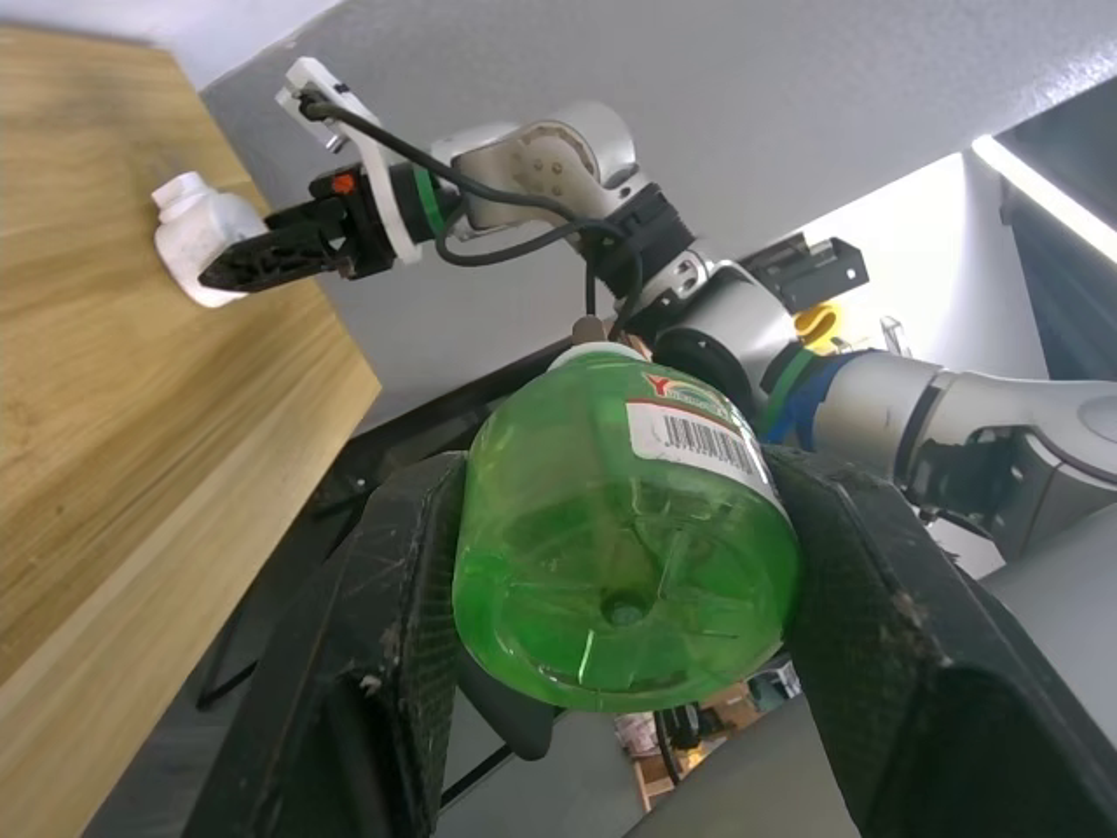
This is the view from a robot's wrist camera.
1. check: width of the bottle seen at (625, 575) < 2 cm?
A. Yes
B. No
B. No
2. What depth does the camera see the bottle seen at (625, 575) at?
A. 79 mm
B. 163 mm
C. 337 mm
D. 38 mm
A. 79 mm
